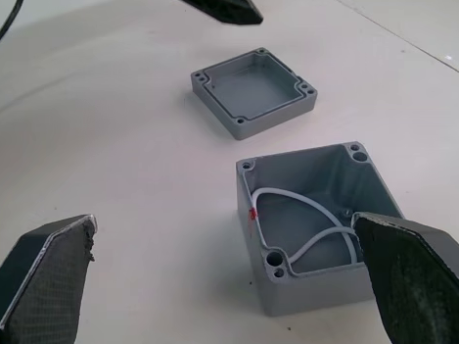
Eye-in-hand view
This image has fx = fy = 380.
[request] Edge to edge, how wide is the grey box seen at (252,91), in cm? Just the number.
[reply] 7.3
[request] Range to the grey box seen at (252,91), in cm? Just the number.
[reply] 30.9
